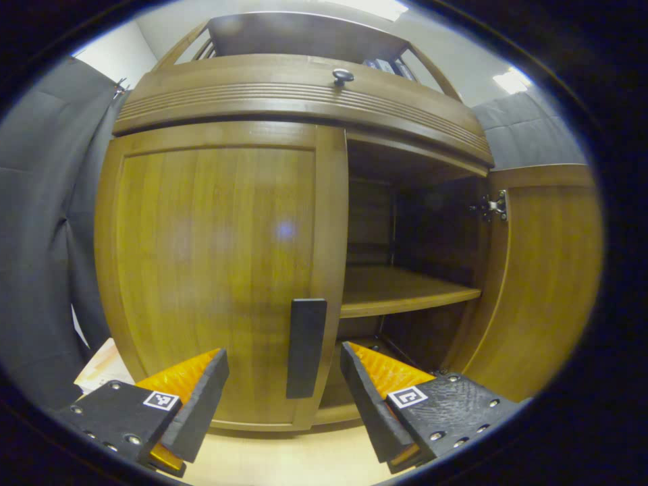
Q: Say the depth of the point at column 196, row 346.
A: 18.9 cm
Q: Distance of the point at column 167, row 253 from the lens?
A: 17.3 cm
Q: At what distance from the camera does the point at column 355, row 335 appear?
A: 67.3 cm
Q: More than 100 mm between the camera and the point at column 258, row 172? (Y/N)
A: Y
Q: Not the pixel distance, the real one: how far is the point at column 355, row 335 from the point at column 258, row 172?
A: 67.1 cm
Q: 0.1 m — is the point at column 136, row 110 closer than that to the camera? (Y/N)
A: N
